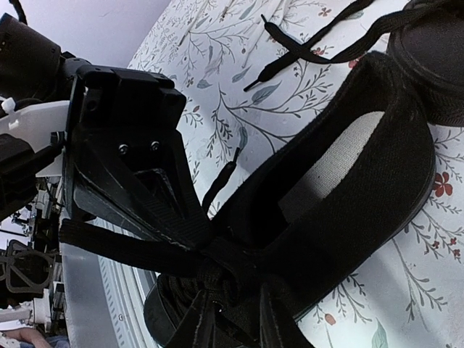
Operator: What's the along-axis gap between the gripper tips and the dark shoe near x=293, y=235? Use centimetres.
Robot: 1.3
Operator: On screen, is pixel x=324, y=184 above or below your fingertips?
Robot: above
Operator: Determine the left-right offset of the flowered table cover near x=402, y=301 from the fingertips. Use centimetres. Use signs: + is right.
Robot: 8.9
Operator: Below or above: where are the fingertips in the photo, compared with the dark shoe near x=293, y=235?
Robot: below
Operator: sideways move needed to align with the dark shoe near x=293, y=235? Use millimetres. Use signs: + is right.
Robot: 23
